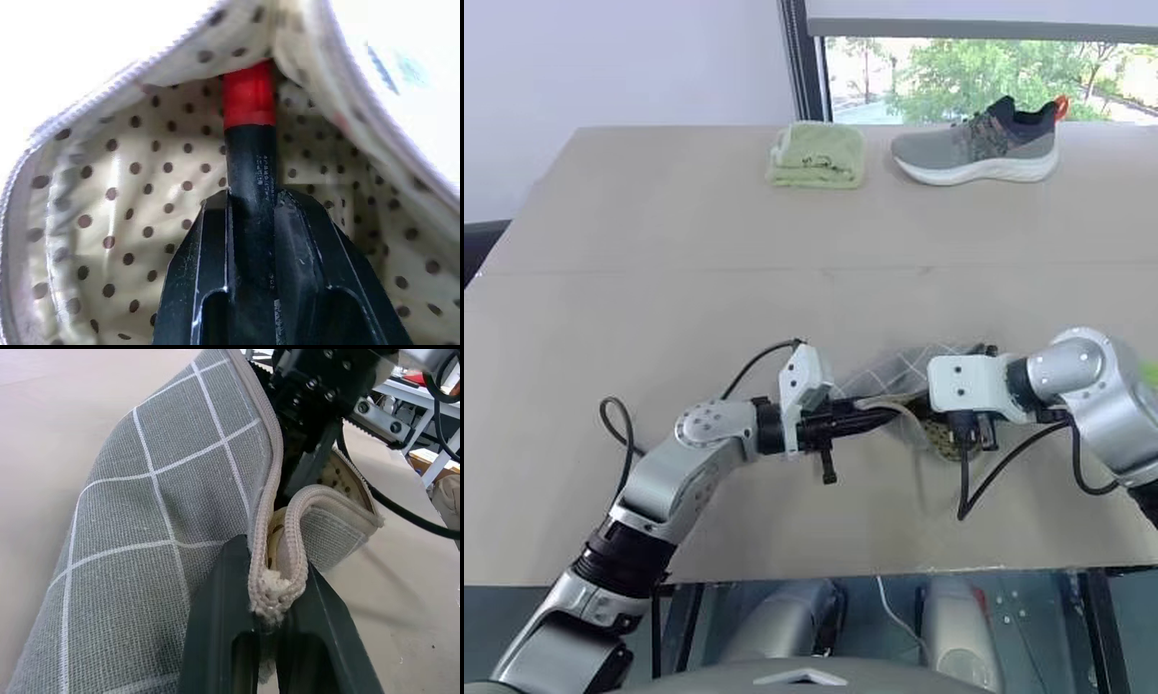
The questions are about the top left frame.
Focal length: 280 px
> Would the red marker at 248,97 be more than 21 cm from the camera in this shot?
Nope
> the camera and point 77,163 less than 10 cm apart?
Yep
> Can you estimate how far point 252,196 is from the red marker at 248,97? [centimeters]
About 3.1 cm
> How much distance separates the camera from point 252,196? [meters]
About 0.092 m
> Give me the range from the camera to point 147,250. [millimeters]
About 96 mm
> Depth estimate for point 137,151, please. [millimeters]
About 91 mm
